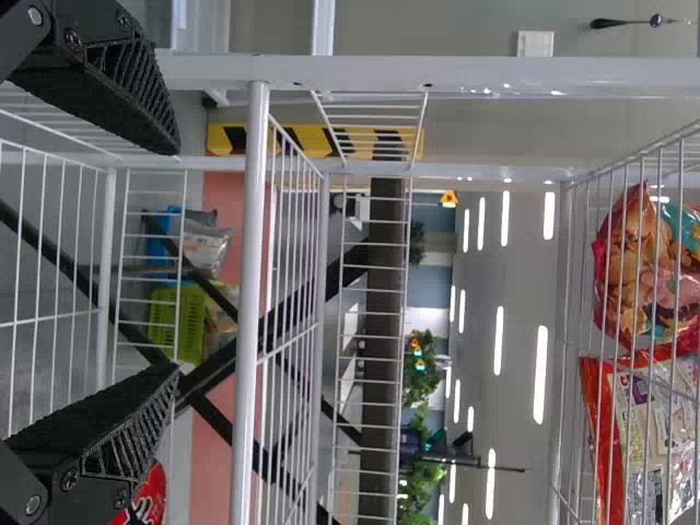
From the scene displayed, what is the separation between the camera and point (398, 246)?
469 mm

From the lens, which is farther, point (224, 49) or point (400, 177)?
point (224, 49)

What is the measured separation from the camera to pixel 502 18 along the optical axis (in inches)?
56.94

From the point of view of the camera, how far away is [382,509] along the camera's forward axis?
477 millimetres

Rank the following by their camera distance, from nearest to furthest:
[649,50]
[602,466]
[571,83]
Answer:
[571,83] < [602,466] < [649,50]

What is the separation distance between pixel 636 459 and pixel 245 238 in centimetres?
36.4

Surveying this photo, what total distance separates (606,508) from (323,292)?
0.323 meters

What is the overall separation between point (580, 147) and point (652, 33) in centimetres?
42.3

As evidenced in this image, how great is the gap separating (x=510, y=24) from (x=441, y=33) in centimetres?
23.0

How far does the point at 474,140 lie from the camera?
1469 millimetres

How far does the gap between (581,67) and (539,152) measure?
1.353m

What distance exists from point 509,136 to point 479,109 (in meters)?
0.135

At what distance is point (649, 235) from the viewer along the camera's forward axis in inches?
13.96

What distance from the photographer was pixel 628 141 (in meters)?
1.396

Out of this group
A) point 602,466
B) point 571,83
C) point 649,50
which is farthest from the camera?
point 649,50

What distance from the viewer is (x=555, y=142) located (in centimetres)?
143.2

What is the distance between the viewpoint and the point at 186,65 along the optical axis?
24.1 cm

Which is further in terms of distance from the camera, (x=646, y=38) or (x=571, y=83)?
(x=646, y=38)

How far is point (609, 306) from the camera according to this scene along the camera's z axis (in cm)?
36.6

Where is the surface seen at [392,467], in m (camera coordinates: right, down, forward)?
(0.048, 0.232, 0.474)

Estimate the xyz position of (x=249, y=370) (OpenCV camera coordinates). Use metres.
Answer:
(-0.056, 0.063, 0.240)

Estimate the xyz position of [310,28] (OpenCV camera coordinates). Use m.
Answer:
(-0.141, -0.829, 1.542)

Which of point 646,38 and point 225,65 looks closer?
point 225,65
